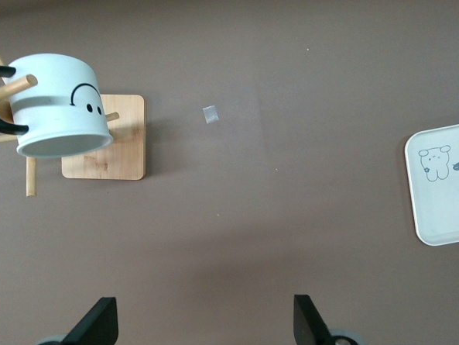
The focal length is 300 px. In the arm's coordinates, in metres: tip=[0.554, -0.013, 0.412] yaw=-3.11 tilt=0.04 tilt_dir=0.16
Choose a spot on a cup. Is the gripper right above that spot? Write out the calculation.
Cup: at (57, 105)
Where the gripper would land: (230, 201)
Error right in the image ≈ -0.160 m
Error up in the image ≈ 0.135 m
Image right, in the arm's axes = (cos(yaw), sin(yaw)) = (cos(-3.11), sin(-3.11)) = (-1.000, -0.032)
Image up, in the arm's axes = (-sin(yaw), cos(yaw)) = (0.032, -1.000)
Move = error right × image right + error up × image up = -0.160 × (-1.000, -0.032) + 0.135 × (0.032, -1.000) = (0.164, -0.130) m
Goal = tip + move = (0.554, -0.013) + (0.164, -0.130) = (0.718, -0.143) m
Distance to move = √(0.164² + (-0.130)²) = 0.209 m
Lined up (within 0.02 m)? 0.209 ≥ 0.02, so no
